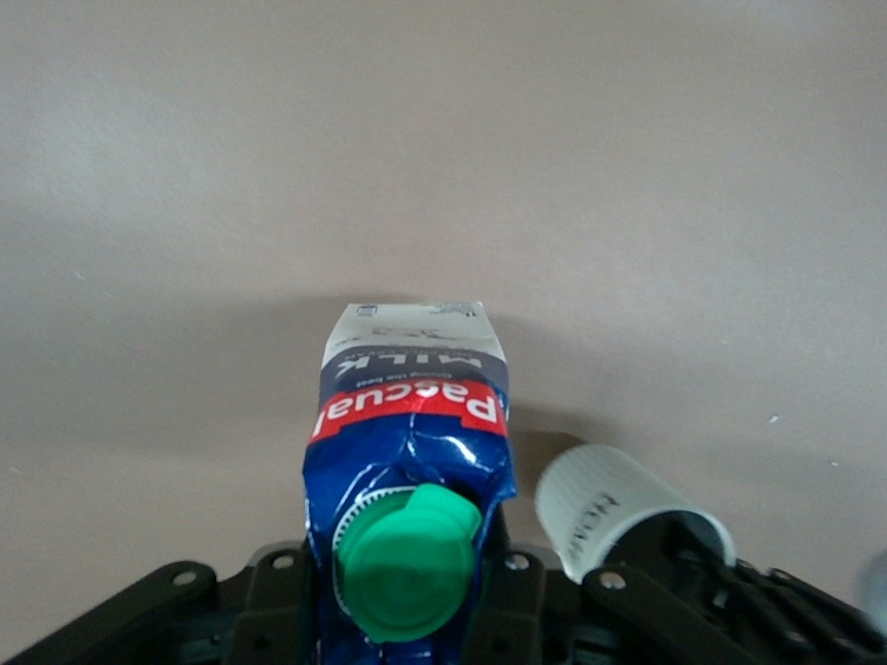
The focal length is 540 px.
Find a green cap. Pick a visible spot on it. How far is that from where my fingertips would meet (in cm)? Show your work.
Where the fingertips would meet: pixel (414, 541), depth ~ 16.4 cm
Green cap: pixel (405, 554), depth ~ 11.2 cm
Forward = object depth - fingertip depth = 11.2 - 16.4 = -5.2 cm
Right of the fingertips ~ 0.1 cm
Down from the fingertips ~ -1.7 cm
Distance = sqrt(forward**2 + right**2 + down**2) = sqrt((-5.2)**2 + 0.1**2 + (-1.7)**2) = 5.5 cm
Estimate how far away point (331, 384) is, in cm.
14.6
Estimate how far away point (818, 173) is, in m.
0.382
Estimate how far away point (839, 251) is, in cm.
39.4
